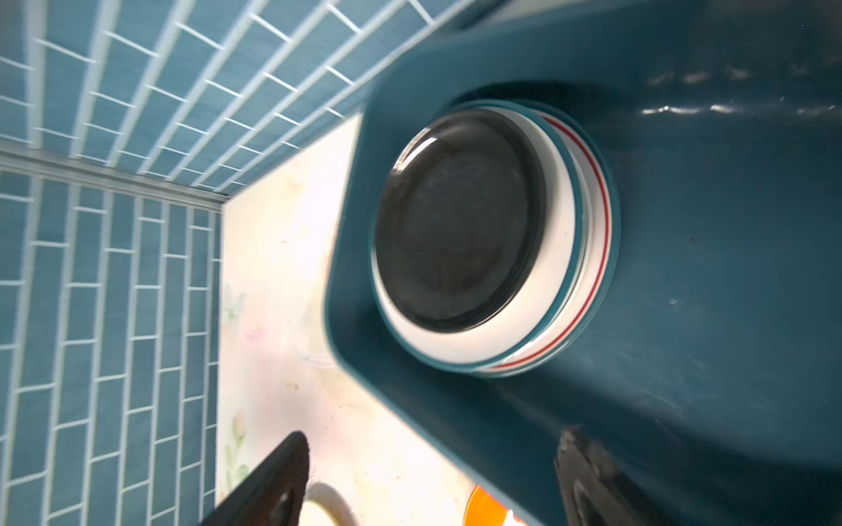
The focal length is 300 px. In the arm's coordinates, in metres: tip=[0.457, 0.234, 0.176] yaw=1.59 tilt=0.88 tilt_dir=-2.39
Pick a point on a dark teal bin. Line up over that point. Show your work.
Dark teal bin: at (697, 378)
Going straight down, the gripper lands at: (559, 374)
Offset right in the picture ≈ 0.075 m
Offset up in the picture ≈ 0.005 m
Picture right, in the arm's axes = (cos(yaw), sin(yaw)) = (cos(1.59), sin(1.59)) = (-0.019, 1.000)
Picture up, in the arm's axes = (-sin(yaw), cos(yaw)) = (-1.000, -0.019)
Move = offset right × picture right + offset up × picture up = 0.075 × (-0.019, 1.000) + 0.005 × (-1.000, -0.019) = (-0.006, 0.075) m
New position = tip + move = (0.457, 0.234) + (-0.006, 0.075) = (0.451, 0.309) m
Length of the move = √((-0.006)² + 0.075²) = 0.075 m
Already lined up (within 0.02 m)? 0.075 ≥ 0.02, so no
